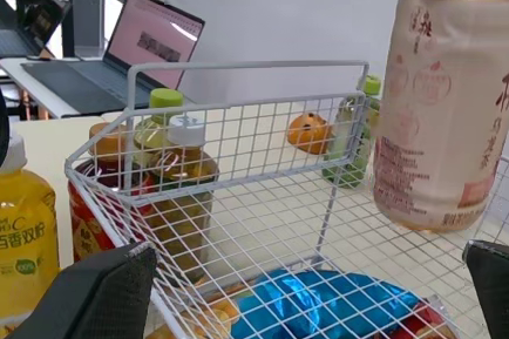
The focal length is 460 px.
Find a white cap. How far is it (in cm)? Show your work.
Pixel: (187, 131)
Edge pixels: (168, 130), (204, 130)
Size in the image = 204 − 168 = 36 px
Physical size ≈ 2.8 cm
Depth = focal length × physical size / size in the image = 460 × 2.8 / 36 = 35.8 cm
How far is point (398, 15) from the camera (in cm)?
19.5
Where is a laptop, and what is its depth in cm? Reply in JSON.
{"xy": [155, 32], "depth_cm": 110.7}
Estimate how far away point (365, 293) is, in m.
0.31
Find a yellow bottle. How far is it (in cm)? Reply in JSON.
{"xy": [7, 225], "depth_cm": 29.3}
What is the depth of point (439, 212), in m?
0.21
